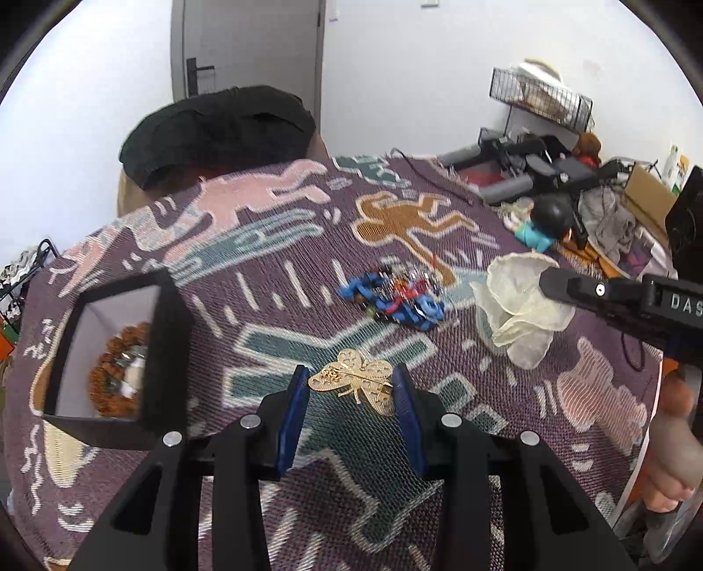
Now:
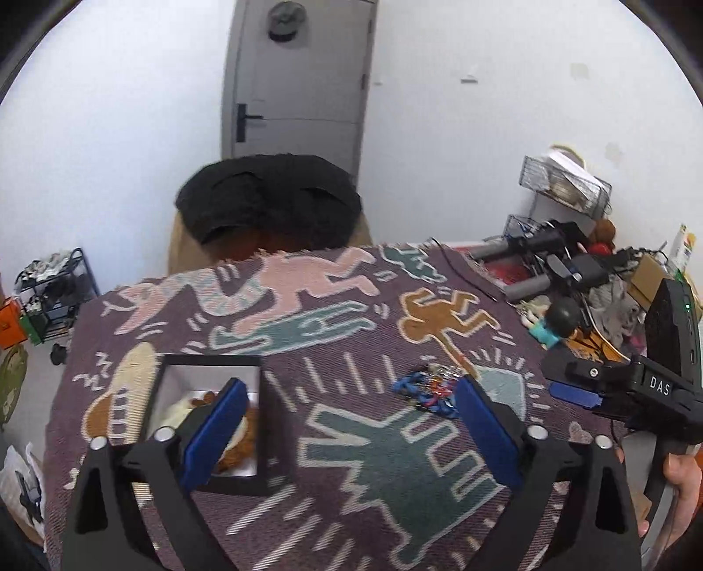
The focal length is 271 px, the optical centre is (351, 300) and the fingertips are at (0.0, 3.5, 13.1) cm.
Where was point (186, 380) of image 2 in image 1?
[108, 319]
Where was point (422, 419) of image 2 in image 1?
[385, 333]
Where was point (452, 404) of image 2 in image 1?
[424, 311]
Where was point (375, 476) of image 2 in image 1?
[321, 415]
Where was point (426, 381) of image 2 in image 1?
[386, 284]
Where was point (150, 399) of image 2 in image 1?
[63, 345]
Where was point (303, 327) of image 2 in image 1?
[239, 242]
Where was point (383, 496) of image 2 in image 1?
[333, 444]
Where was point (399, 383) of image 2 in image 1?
[350, 287]
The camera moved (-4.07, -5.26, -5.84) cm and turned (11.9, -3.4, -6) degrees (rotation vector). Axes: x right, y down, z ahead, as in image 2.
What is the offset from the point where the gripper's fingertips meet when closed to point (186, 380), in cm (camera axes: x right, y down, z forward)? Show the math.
In image 1: (108, 319)
Lens distortion: too large to triangulate
Depth by eye ≈ 23.4 cm
Right of the camera ≈ -17.1 cm
Down from the camera ≈ 8.3 cm
Offset = (right, down, depth) - fingertips = (-17.1, 8.3, 23.4) - (0.0, 3.5, 13.1) = (-17.1, 4.8, 10.3) cm
Between the fingers? no
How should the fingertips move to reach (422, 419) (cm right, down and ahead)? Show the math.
In image 1: (385, 333)
Lens distortion: too large to triangulate
Depth by eye ≈ 25.6 cm
Right of the camera ≈ 7.4 cm
Down from the camera ≈ 12.4 cm
Offset = (right, down, depth) - fingertips = (7.4, 12.4, 25.6) - (0.0, 3.5, 13.1) = (7.4, 8.9, 12.5) cm
Between the fingers? no
